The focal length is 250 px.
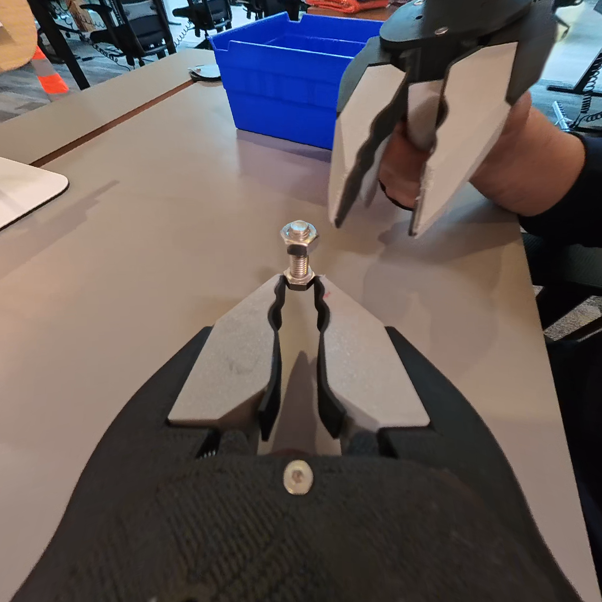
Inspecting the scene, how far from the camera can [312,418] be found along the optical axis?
0.162 meters

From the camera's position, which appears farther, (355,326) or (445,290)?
(445,290)

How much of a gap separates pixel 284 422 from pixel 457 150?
167 mm

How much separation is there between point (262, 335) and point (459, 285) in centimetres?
20.7

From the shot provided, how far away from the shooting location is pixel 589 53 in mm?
3281

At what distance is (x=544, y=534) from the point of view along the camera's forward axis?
13.0cm

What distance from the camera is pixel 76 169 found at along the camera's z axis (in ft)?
1.079

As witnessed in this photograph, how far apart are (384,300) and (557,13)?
691.2 centimetres

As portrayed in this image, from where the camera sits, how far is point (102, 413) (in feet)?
0.531

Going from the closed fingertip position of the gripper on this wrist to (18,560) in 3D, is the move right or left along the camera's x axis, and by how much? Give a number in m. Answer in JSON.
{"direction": "left", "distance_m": 0.137}

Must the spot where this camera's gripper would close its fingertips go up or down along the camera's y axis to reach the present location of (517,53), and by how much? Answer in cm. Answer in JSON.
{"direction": "up", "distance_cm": 9.5}

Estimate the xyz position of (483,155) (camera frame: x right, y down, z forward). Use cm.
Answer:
(7.9, -6.2, 10.9)

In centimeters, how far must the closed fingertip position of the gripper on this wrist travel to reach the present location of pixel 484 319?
16.1

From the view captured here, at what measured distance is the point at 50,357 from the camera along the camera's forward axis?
183 mm

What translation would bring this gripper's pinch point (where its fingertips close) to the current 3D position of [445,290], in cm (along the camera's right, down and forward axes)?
(12.7, 0.6, 6.9)

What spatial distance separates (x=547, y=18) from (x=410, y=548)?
205mm

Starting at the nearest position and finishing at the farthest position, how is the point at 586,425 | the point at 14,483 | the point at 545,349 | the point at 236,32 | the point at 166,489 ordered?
the point at 166,489, the point at 14,483, the point at 545,349, the point at 586,425, the point at 236,32

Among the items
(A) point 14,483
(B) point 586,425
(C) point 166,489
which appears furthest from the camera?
(B) point 586,425

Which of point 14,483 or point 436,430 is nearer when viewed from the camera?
point 436,430

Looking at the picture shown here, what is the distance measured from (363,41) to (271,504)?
587mm

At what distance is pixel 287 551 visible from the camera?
4.1 cm

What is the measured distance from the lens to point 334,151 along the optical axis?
0.429 ft

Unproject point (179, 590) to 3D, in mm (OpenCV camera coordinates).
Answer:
(-18, 43, 37)

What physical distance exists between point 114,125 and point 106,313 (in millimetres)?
383

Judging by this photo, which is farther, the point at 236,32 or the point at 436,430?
the point at 236,32

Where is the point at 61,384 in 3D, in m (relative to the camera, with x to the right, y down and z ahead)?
(-0.163, 0.057, 0.172)

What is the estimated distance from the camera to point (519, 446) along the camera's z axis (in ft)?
0.503
